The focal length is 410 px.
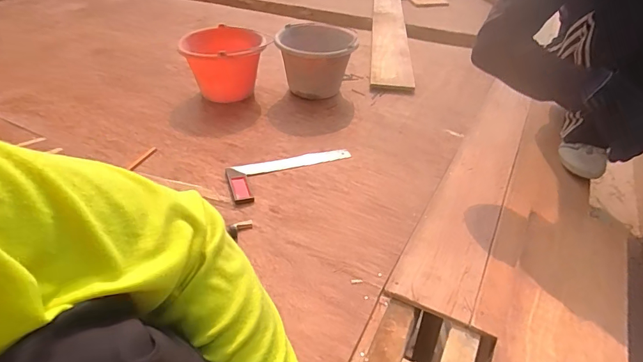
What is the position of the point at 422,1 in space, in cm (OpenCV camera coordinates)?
(59.4, -105.9, 240.1)

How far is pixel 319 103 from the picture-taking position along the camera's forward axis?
1.257m

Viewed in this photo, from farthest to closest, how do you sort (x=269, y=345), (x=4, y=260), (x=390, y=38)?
(x=390, y=38)
(x=269, y=345)
(x=4, y=260)

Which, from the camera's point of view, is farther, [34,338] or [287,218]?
[287,218]

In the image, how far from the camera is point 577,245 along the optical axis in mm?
751

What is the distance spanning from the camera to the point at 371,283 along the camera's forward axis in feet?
2.344

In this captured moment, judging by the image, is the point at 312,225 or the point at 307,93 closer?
the point at 312,225

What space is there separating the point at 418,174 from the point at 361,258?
309 mm

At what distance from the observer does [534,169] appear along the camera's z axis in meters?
0.976

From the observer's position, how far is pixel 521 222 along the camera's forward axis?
823mm

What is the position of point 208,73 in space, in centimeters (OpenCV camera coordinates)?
(-32.6, -31.1, 116.9)

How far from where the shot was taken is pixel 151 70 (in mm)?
1426

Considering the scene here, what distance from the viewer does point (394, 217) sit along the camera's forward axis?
2.794 ft

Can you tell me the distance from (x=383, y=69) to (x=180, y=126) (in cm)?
73.5

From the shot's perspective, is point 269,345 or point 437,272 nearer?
point 269,345

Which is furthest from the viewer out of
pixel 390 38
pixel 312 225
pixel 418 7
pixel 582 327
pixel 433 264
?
pixel 418 7

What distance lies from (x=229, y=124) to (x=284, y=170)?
26.7 centimetres

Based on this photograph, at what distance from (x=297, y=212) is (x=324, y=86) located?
21.15 inches

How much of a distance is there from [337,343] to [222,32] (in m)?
0.992

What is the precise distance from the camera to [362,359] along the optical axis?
611 millimetres

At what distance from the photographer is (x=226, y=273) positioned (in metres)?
0.258

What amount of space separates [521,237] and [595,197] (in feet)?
2.207

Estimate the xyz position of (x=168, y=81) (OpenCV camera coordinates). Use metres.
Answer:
(-0.515, -0.334, 1.358)
